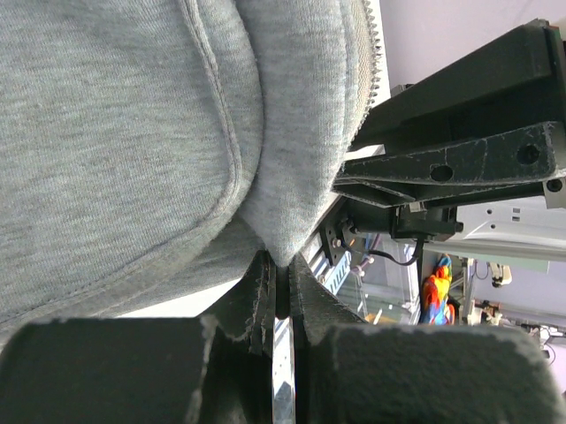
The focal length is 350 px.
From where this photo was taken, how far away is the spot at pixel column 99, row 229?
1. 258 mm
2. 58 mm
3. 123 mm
3. 123 mm
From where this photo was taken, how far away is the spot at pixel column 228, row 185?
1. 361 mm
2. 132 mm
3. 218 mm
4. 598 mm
2. 132 mm
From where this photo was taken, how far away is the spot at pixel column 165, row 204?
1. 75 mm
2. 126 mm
2. 126 mm
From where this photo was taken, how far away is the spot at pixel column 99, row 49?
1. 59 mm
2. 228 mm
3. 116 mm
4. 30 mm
3. 116 mm
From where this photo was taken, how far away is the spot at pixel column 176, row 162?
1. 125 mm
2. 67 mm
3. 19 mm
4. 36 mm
1. 125 mm
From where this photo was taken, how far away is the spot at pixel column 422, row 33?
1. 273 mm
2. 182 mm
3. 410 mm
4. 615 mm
4. 615 mm
